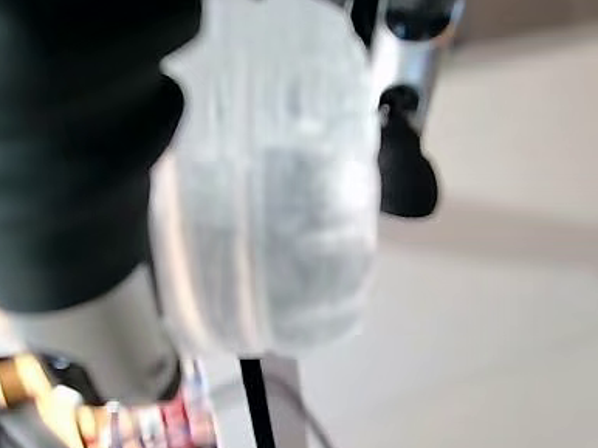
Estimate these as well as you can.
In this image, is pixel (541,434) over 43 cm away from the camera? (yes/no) Yes
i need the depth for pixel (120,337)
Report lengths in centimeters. 8.5
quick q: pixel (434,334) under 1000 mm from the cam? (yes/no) Yes
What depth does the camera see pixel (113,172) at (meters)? 0.062
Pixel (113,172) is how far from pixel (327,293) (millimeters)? 63
